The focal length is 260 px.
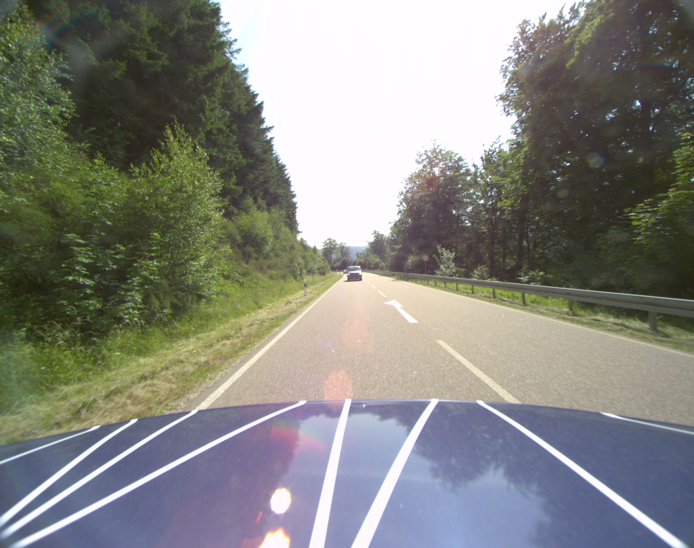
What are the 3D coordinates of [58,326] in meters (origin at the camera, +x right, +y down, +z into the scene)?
(-5.53, 1.01, 4.96)

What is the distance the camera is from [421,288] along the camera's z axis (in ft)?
61.6

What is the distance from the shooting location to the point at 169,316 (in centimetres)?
691

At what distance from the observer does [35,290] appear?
544 cm

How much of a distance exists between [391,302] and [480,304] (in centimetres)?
374

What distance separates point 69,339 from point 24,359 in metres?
0.78

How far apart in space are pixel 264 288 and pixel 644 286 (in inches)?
704

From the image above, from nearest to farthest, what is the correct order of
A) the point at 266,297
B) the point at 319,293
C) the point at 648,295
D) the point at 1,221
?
1. the point at 1,221
2. the point at 648,295
3. the point at 266,297
4. the point at 319,293

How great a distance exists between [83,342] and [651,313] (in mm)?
11618

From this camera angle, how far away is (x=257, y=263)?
2168 centimetres

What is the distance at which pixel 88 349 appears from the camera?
17.5 ft

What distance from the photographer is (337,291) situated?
19152mm

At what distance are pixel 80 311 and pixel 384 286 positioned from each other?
735 inches

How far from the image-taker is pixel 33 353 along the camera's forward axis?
14.8 feet

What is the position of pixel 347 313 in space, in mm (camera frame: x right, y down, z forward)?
(27, 1483, 9692)

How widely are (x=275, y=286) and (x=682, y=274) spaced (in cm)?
1801

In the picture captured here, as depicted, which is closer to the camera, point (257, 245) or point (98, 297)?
point (98, 297)

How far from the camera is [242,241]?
73.0 ft

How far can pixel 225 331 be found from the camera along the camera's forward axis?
7494 millimetres

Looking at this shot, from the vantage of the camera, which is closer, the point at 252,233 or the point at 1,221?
the point at 1,221

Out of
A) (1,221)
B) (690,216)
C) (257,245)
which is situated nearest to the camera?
(1,221)

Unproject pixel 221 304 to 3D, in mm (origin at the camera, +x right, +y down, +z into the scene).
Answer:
(-5302, 1308, 10878)
